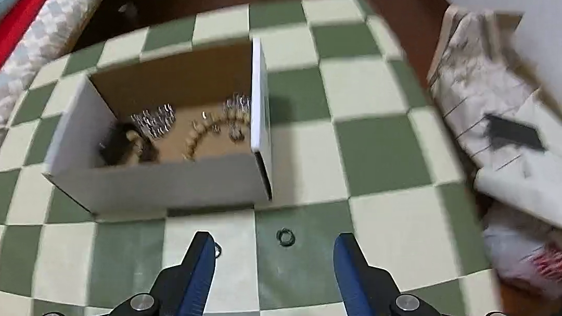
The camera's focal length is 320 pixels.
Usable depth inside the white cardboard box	69 mm
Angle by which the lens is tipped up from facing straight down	33 deg
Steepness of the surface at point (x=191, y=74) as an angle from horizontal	86 deg
